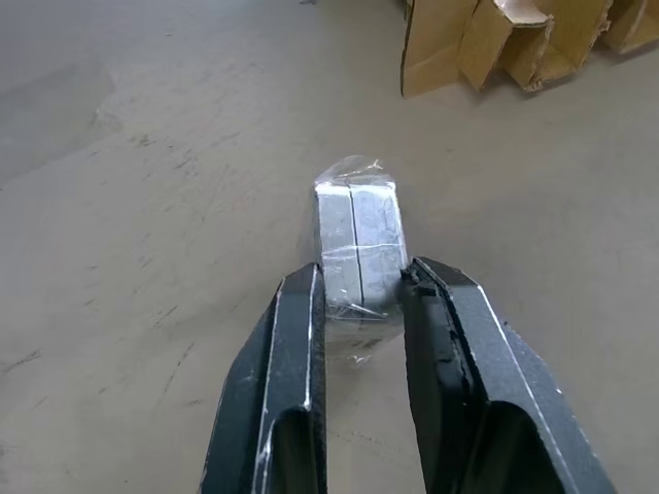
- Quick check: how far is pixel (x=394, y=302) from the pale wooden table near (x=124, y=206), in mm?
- about 132mm
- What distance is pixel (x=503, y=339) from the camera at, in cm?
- about 6.5cm
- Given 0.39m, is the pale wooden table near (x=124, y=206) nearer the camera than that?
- yes
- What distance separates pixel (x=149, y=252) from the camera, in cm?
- about 16.1cm
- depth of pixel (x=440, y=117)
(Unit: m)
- about 0.179m
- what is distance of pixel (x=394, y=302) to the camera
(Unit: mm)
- about 98mm
